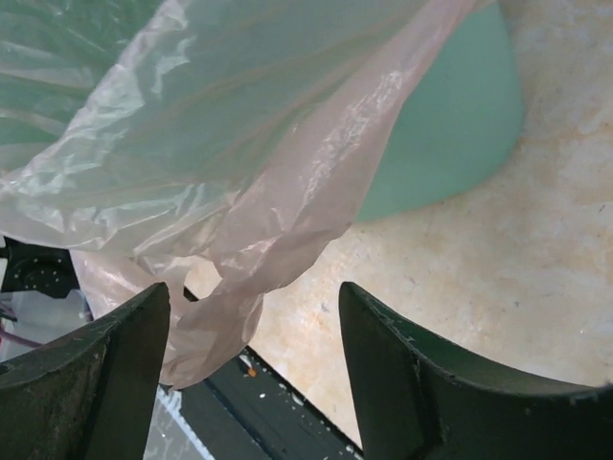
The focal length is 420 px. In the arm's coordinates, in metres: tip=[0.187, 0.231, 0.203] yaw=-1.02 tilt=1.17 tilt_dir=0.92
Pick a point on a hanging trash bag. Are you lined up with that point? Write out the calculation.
Hanging trash bag: pixel (241, 241)
Where the gripper would land if lowered straight down: (253, 289)
Gap right in the picture ~ 0.009 m, ignoring height (the point only appears left of the landing spot because of the viewpoint)
Gap up in the picture ~ 0.015 m
Picture right, in the arm's axes = (cos(yaw), sin(yaw)) = (cos(-1.02), sin(-1.02)) = (0.523, -0.852)
Picture up, in the arm's axes = (-sin(yaw), cos(yaw)) = (0.852, 0.523)
Move = gap right * picture right + gap up * picture up = 0.009 * (0.523, -0.852) + 0.015 * (0.852, 0.523) = (0.017, 0.000) m
Goal = tip + move = (0.187, 0.231) + (0.017, 0.000) = (0.204, 0.231) m
Length of the move = sqrt(0.017**2 + 0.000**2) = 0.017 m
Lined up (within 0.02 m)? 0.017 < 0.02, so yes
